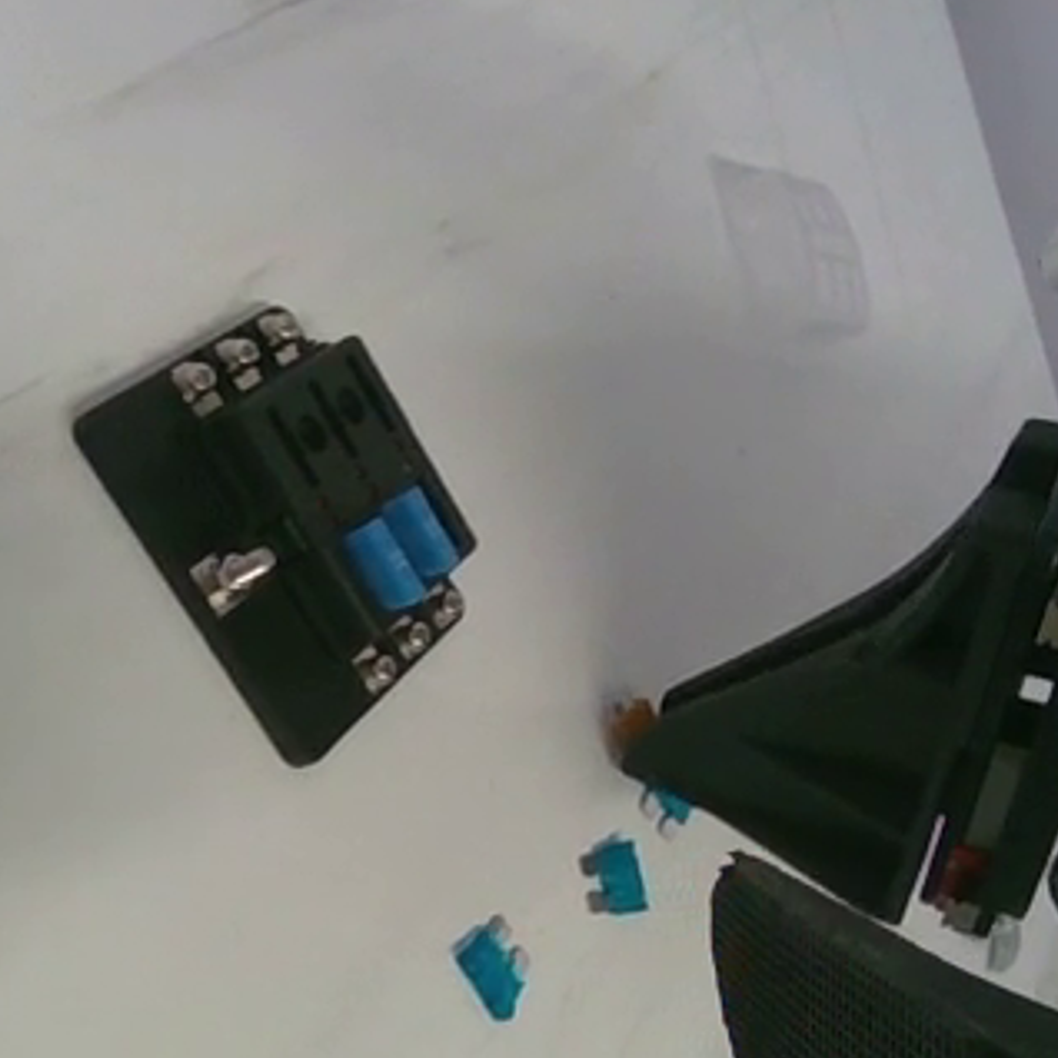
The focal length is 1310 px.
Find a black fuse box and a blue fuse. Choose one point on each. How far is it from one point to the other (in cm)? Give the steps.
Black fuse box: at (264, 464), depth ≈ 25.6 cm
Blue fuse: at (384, 570), depth ≈ 26.3 cm
Difference in the image plane ≈ 3.1 cm
Depth difference = 26.3 - 25.6 = 0.7 cm
Distance = √(difference in the image plane² + depth difference²) = √(3.1² + 0.7²) = 3.2 cm
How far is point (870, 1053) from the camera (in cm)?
10.4
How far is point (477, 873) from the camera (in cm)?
30.0
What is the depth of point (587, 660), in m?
0.346
